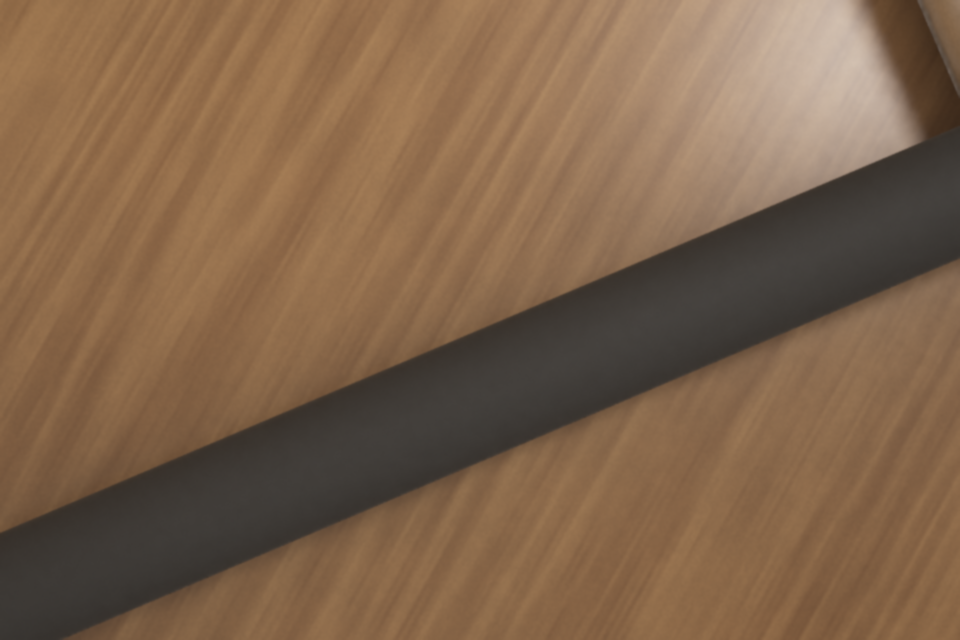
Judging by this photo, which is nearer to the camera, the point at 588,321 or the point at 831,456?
the point at 588,321

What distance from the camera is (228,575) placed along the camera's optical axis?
0.224m

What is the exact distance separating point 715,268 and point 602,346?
1.05 inches

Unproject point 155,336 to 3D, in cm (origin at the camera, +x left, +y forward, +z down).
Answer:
(7.1, 22.5, 0.4)

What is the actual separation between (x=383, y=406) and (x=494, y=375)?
0.073ft

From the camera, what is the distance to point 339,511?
20.4 centimetres

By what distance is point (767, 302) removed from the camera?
7.88 inches

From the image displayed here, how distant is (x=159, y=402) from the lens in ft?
0.737

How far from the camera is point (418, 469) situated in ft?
0.662

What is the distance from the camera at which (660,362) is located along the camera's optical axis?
201 millimetres

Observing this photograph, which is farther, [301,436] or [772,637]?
[772,637]

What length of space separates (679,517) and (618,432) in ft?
0.074

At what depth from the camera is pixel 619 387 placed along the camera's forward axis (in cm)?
20.3

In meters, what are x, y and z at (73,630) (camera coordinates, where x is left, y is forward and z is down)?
(0.081, 0.205, 0.062)

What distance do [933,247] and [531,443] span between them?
0.296 feet

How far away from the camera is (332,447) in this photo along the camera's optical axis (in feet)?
0.653

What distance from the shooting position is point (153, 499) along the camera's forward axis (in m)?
0.201

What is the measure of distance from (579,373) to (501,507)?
42mm

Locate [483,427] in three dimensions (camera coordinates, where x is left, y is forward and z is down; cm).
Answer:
(-0.1, 20.0, 2.1)

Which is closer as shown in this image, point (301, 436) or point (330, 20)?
point (301, 436)

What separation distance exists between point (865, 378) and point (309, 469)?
0.394 ft
